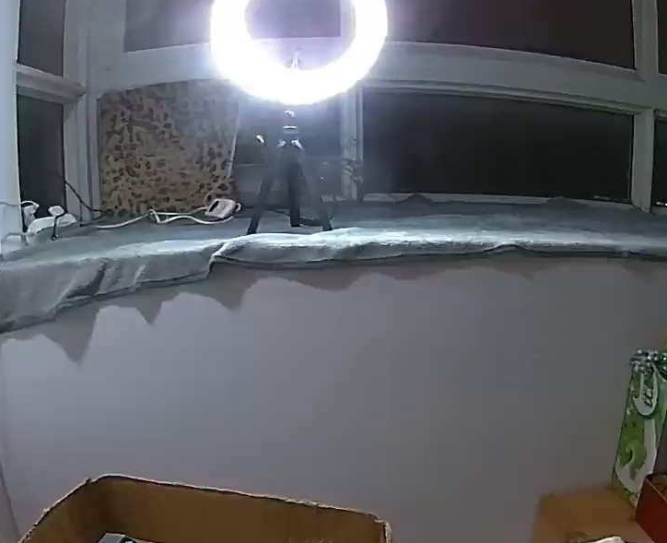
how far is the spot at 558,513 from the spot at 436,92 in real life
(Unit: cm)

112 cm

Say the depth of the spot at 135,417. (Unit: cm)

80 cm

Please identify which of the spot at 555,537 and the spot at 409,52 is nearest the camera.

the spot at 555,537

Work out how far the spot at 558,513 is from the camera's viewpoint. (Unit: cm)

82 cm

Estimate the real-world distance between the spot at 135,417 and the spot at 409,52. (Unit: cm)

116 cm

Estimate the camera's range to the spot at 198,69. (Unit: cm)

141 cm

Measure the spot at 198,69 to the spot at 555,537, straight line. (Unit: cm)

134 cm

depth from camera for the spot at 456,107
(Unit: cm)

151 cm

